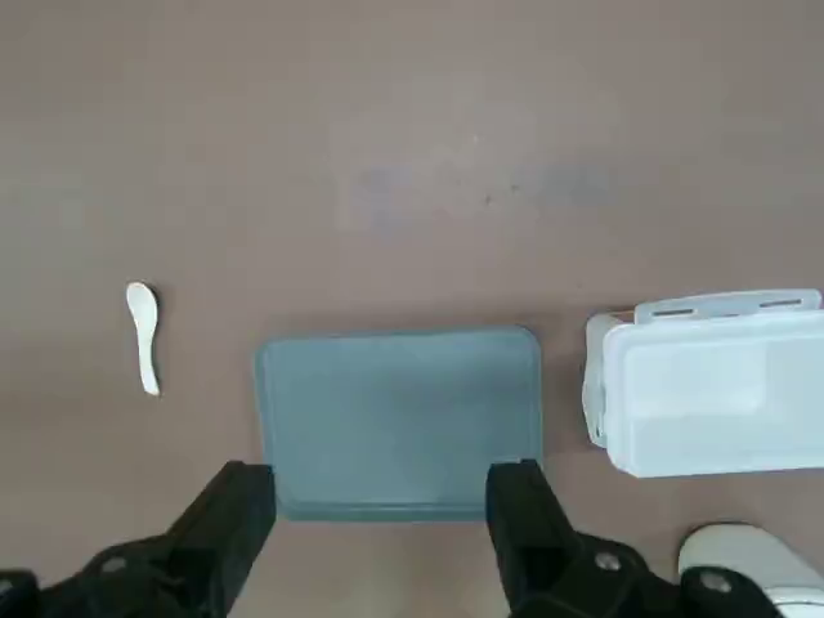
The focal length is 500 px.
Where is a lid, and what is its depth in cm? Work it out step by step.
Position in the image: (388, 425)
Edge pixels: (265, 436), (541, 420)
Span in pixels = √((541 - 265)² + (436 - 420)²) = 276 px
True span ≈ 34.9 cm
Depth = focal length · true span / span in pixels = 500 · 34.9 / 276 = 63.2 cm
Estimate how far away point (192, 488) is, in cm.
67.2
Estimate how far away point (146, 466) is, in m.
0.672
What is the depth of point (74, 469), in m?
0.684
